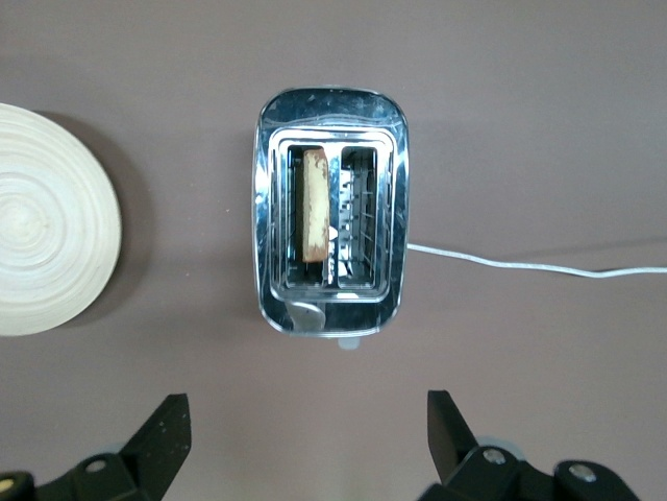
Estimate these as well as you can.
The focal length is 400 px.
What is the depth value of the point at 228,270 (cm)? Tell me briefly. The point at 228,270 appears at a camera distance of 58.0 cm.
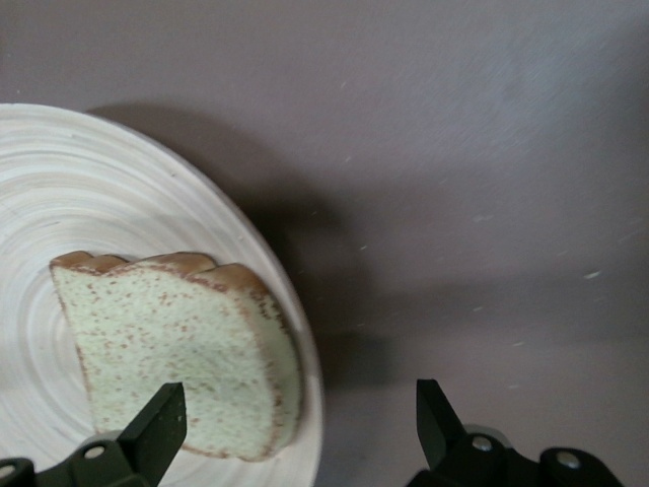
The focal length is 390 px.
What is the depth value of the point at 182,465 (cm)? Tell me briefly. The point at 182,465 appears at a camera distance of 24.8 cm.
